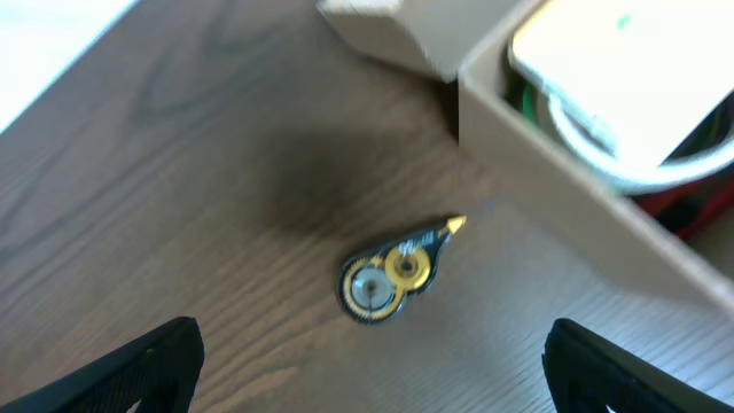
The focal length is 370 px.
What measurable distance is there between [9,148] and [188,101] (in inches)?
7.79

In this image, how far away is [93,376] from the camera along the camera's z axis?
0.063 m

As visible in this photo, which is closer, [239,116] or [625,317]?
[625,317]

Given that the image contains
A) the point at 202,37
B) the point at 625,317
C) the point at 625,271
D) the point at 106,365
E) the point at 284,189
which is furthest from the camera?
the point at 202,37

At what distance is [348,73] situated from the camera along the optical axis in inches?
11.09

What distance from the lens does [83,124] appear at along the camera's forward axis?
33.5cm

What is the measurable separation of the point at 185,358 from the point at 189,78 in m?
0.290

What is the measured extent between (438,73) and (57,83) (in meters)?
0.380

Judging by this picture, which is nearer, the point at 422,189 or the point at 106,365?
the point at 106,365

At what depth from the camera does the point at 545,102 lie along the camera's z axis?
0.567 ft

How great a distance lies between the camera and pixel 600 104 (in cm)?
15.2

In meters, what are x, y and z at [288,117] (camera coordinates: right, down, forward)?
(-0.063, -0.070, 0.288)

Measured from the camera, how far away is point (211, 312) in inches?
10.99

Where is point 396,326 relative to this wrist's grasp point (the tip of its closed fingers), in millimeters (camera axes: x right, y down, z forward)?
(18, 45, 152)

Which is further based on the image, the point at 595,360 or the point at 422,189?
the point at 422,189

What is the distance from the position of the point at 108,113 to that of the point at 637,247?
0.400 meters

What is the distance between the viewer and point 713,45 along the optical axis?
14.6 cm

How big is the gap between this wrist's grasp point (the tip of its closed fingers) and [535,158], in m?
0.110

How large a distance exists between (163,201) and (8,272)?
0.554 ft

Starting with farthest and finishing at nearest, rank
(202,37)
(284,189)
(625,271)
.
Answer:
(202,37) > (284,189) > (625,271)

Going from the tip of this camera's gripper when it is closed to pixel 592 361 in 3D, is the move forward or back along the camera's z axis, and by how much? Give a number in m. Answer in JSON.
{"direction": "back", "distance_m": 0.020}

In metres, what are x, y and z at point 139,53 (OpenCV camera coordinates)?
(-0.208, -0.139, 0.332)

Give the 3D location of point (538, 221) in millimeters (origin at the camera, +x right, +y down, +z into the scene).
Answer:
(107, 9, 236)

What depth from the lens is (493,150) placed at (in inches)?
7.94

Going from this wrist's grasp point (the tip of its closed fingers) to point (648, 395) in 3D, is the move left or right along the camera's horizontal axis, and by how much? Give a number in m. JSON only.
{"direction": "right", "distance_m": 0.047}

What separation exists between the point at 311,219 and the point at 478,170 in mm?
122

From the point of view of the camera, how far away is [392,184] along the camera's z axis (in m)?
0.262
